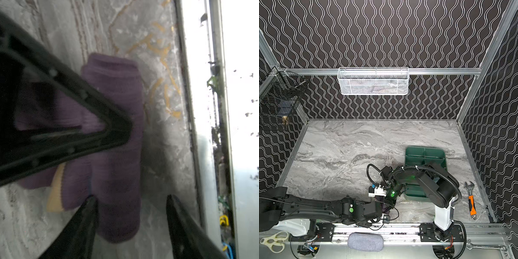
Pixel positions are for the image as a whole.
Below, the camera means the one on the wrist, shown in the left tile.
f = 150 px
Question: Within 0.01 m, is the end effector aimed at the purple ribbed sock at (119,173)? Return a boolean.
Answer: false

